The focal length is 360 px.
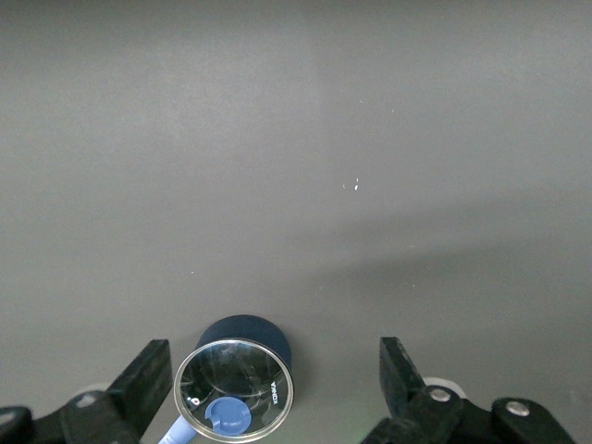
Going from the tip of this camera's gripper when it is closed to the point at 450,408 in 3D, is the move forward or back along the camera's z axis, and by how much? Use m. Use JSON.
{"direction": "back", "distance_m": 0.066}

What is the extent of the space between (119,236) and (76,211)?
73 millimetres

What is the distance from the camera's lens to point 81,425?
0.304ft

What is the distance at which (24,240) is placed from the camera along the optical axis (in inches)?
21.45

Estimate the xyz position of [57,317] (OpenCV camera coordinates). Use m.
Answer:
(-0.390, 0.149, 0.575)

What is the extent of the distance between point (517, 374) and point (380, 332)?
0.25 meters

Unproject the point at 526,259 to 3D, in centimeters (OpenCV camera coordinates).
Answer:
(35.8, 5.3, 55.9)

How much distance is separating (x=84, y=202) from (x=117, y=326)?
0.674 ft

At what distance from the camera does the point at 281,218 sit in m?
0.54

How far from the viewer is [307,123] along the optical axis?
1.673 ft

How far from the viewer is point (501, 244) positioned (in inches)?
21.79

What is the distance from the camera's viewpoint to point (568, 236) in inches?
21.70

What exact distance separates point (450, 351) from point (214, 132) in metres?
0.52

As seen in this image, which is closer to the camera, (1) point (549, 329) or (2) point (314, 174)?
(2) point (314, 174)

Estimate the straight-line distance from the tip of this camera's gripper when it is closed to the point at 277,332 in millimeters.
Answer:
423

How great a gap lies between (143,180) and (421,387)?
1.658 feet

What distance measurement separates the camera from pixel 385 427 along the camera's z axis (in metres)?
0.09

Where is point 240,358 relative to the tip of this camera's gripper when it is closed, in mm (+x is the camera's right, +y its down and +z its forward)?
(-73, 128, 349)

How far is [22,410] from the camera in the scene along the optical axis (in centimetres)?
10.0

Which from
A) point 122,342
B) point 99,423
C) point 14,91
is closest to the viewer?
point 99,423

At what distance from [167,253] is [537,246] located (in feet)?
1.89

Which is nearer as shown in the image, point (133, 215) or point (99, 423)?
point (99, 423)

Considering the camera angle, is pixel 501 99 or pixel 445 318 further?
pixel 445 318

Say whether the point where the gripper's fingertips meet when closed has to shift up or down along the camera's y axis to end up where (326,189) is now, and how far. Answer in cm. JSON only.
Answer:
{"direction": "up", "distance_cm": 11.6}

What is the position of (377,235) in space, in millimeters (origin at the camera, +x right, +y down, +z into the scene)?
(120, 15, 548)

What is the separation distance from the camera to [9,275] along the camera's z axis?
0.56 metres

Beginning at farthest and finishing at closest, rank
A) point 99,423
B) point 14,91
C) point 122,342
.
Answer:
point 122,342, point 14,91, point 99,423
